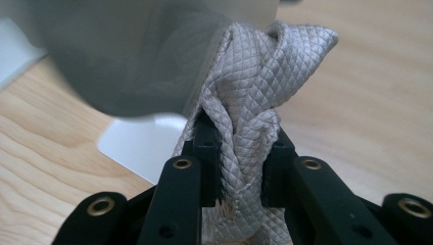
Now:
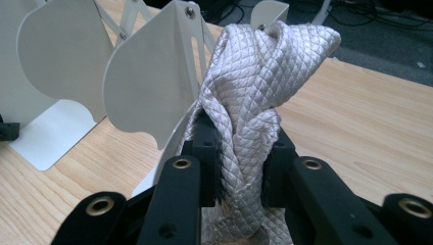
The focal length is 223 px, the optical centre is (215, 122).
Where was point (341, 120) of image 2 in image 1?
[371, 38]
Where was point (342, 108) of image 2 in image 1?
[372, 24]
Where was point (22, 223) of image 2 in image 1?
out of view
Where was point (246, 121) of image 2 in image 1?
moved
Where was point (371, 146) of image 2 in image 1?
[412, 67]
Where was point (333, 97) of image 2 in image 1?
[359, 11]
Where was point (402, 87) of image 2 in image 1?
out of view
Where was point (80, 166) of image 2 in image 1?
[22, 104]
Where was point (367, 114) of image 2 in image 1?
[405, 30]
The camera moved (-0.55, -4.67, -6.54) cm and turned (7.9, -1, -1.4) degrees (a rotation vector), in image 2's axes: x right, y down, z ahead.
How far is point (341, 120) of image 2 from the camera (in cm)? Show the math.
Same point in image 1: (371, 38)
Lens distortion: small
Corrected for the turn = (371, 38) rotated by (-7.9, 1, 1.4) degrees = (372, 74)
Parallax in y = 74 − 120 = -46 px
Pixels from centre = 74 − 122 = -48 px
Depth = (focal length × move down − pixels from centre × move ahead) ÷ parallax = (223 × (-4.67) − (-48) × (-6.54)) ÷ (-46) = (-1041.41 − 313.92) ÷ (-46) = -1355.33 ÷ (-46) = 29.5 cm
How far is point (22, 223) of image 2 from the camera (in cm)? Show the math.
Same point in image 1: out of view, so can't triangulate
Estimated depth ≈ 23.1 cm
